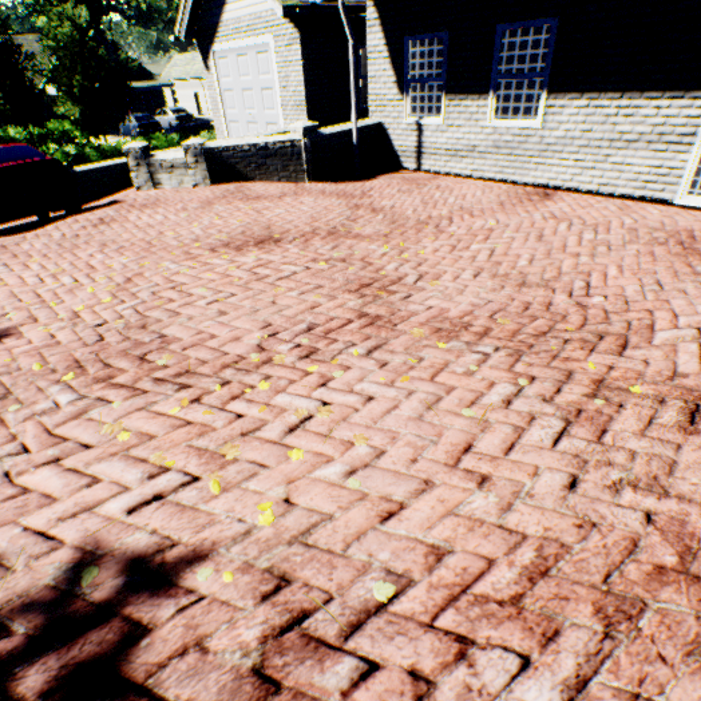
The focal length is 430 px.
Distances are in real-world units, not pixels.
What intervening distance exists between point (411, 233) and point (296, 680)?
5550 mm

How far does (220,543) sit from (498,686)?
1400 mm

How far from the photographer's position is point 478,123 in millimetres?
8302

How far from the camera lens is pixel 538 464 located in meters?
2.75

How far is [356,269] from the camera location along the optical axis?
5166 mm

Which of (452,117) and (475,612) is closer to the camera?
(475,612)

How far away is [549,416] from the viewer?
122 inches

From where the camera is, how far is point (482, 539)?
2339 millimetres

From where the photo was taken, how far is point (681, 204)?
673cm

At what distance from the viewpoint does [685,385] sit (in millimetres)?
3402

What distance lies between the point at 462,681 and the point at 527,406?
6.06ft

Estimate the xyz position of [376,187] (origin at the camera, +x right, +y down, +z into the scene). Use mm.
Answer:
(513, -3314, 8578)

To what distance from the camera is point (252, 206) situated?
7.38 meters

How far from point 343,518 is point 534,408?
163 centimetres

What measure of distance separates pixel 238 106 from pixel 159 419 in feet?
44.3

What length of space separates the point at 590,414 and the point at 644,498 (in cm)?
69

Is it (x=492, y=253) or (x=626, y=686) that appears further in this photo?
(x=492, y=253)

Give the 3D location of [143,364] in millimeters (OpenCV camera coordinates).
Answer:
(-1782, 116, 3583)

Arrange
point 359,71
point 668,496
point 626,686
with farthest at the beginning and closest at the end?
point 359,71
point 668,496
point 626,686

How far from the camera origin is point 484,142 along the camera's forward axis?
8384 mm

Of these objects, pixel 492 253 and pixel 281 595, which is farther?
pixel 492 253

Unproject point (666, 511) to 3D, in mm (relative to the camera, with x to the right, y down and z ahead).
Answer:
(1714, 870, 2499)

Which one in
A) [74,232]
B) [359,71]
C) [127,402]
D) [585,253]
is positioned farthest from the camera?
[359,71]
